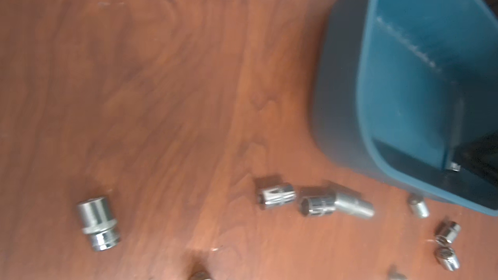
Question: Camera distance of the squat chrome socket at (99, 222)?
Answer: Its depth is about 0.140 meters.

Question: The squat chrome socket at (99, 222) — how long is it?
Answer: I make the squat chrome socket at (99, 222) about 0.026 meters.

